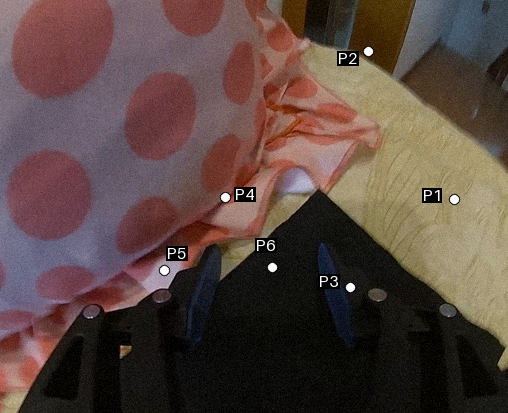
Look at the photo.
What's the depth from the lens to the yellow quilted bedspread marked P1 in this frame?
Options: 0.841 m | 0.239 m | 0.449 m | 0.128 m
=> 0.128 m
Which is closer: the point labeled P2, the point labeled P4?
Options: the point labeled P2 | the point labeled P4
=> the point labeled P4
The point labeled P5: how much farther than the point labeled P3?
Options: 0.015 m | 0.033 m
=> 0.033 m
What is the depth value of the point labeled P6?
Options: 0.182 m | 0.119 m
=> 0.119 m
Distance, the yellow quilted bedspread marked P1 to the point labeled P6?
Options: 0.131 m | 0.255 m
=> 0.131 m
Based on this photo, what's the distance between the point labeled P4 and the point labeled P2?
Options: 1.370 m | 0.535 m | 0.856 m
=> 1.370 m
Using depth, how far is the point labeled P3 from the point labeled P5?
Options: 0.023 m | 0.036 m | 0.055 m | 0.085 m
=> 0.085 m
